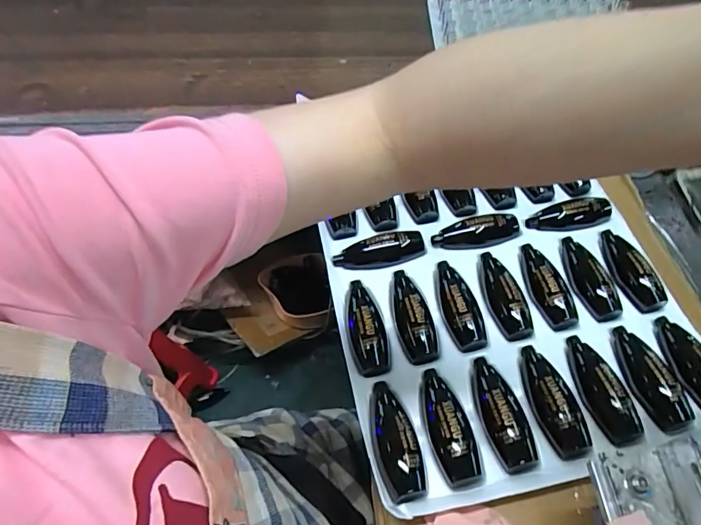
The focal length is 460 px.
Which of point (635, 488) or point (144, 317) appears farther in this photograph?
point (635, 488)

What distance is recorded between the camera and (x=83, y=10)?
3.248 feet

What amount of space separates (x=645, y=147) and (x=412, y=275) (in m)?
0.36

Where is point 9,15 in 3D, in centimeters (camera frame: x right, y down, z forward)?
(-71.8, -52.6, 101.7)

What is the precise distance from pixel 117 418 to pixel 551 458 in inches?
13.78

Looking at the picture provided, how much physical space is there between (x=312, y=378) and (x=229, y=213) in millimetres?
1204

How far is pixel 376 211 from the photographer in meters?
0.56

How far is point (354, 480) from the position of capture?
573 millimetres

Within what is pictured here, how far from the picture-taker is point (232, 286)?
1143 millimetres

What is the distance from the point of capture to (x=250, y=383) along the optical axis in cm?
134.9

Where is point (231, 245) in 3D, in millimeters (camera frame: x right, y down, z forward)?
(-52, -8, 208)

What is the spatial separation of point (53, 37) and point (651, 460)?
1251 mm

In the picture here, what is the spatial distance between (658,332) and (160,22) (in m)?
1.03

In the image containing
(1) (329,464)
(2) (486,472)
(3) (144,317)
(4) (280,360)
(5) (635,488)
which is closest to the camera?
(3) (144,317)

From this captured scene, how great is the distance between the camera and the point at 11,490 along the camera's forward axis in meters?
0.17

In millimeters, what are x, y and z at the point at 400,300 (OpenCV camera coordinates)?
(60, 44, 533)

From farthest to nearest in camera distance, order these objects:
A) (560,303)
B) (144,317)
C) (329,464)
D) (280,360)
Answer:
(280,360) > (329,464) > (560,303) > (144,317)

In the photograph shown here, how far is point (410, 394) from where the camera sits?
17.43 inches

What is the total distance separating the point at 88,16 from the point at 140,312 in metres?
1.03

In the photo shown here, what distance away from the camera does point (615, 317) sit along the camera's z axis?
0.47 m

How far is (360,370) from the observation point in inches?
17.84

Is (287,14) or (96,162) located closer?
(96,162)

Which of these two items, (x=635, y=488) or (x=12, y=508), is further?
(x=635, y=488)
